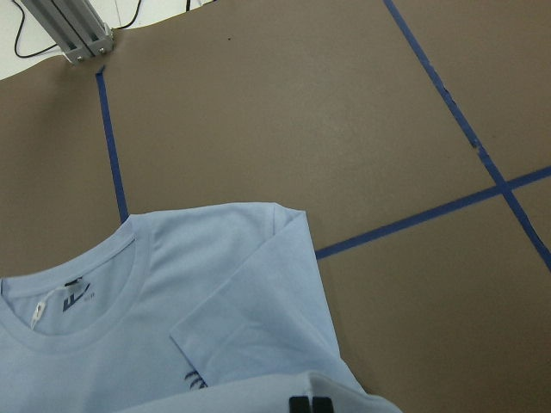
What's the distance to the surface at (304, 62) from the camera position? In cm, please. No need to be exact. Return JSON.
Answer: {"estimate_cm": 51}
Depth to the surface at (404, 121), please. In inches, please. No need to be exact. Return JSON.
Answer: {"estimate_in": 18}
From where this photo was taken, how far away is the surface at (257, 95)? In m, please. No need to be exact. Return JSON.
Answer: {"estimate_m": 0.50}
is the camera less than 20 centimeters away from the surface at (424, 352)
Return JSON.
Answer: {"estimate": false}
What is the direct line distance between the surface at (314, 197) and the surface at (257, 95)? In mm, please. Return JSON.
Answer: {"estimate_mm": 157}
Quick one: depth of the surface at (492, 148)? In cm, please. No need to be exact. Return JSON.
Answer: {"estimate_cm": 43}
